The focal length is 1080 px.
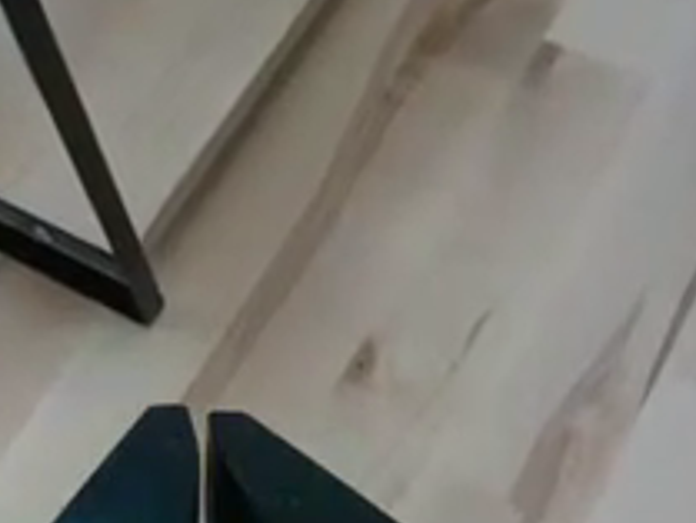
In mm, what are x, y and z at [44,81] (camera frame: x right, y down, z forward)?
(-78, -47, 270)

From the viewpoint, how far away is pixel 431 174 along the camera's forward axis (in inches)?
16.40

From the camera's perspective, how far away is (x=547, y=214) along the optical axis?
407 mm

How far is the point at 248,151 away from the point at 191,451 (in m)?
0.339

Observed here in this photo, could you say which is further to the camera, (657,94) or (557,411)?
(657,94)

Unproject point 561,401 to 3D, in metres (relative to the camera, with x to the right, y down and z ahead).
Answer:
(0.065, 0.045, 0.372)

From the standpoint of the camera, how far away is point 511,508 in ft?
1.161

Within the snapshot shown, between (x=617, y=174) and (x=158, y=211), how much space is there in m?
0.166

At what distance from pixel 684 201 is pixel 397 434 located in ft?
0.431

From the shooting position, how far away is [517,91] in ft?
1.426

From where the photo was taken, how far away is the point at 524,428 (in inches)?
14.45

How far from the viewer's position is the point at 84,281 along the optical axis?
1.278 feet

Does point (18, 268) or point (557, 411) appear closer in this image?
point (557, 411)

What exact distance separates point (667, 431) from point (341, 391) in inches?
3.96

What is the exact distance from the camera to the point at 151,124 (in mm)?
377

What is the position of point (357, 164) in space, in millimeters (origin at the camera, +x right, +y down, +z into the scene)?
(2, -36, 420)

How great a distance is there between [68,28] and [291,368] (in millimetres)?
154

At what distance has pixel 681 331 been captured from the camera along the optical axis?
383mm

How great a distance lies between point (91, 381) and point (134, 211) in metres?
0.065

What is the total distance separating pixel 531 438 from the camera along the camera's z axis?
365 mm
